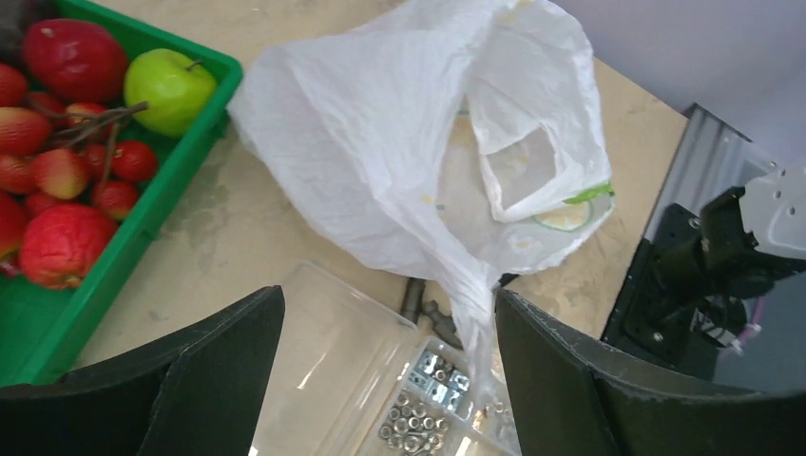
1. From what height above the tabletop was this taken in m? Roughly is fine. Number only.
0.39
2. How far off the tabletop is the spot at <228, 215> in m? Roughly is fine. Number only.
0.00
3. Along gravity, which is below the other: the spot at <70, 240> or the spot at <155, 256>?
spot at <155, 256>
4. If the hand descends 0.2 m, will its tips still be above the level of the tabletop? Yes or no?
yes
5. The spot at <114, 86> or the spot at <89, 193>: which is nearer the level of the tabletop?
spot at <89, 193>
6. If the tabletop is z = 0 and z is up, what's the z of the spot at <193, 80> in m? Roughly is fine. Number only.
0.07
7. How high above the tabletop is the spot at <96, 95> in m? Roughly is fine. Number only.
0.06
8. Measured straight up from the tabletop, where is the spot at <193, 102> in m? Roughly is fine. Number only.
0.06
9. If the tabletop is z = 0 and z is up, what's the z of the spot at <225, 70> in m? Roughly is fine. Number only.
0.06
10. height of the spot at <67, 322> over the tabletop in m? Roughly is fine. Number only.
0.06
